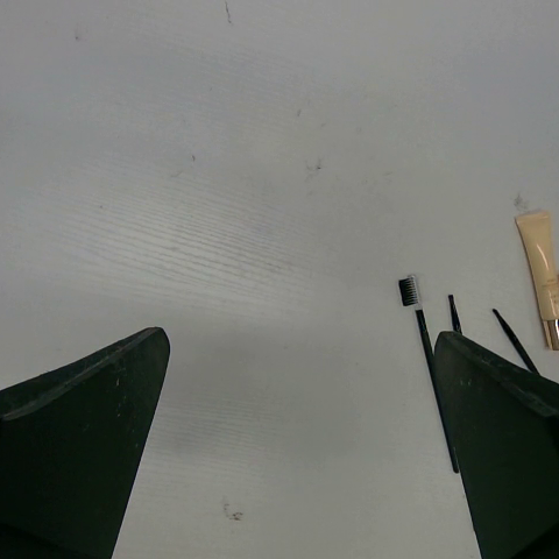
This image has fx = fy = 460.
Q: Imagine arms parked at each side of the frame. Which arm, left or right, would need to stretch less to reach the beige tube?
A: Right.
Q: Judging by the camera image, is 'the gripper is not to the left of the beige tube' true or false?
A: False.
